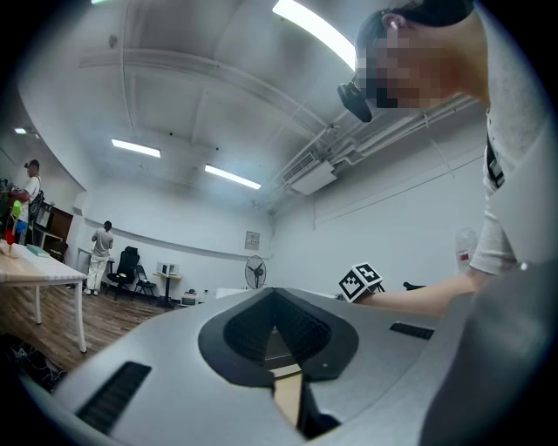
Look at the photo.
Q: How far from the camera would you say the surface at 223,135 is (metres)? Format: JSON
A: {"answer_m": 2.23}
Q: camera to the surface at 158,242 distance pls
(Unit: metres) Format: JSON
A: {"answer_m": 2.64}
Q: how much deeper in the frame is the surface at 222,184 than the surface at 180,281
(Unit: metres) Format: JSON
A: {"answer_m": 0.85}
Q: which is nearer, the surface at 181,273 or the surface at 300,114
Format: JSON
A: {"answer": "surface at 300,114"}
Q: Distance of the surface at 180,281 relative to the surface at 158,242 (metres)? Format: JSON
A: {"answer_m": 1.15}
Q: So how far is the surface at 334,233 from the surface at 300,114 (metres)? Format: JSON
A: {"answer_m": 2.32}
